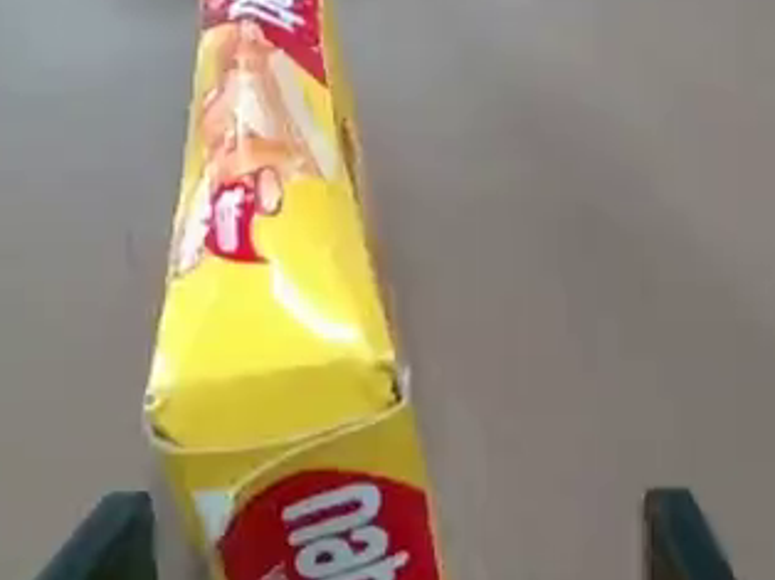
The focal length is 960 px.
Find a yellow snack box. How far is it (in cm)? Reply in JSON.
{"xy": [285, 430], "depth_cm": 12.6}
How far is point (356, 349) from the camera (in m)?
0.130
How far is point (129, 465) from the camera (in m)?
0.232
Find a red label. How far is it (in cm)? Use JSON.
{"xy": [327, 554], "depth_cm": 13.9}
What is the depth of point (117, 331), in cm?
27.2
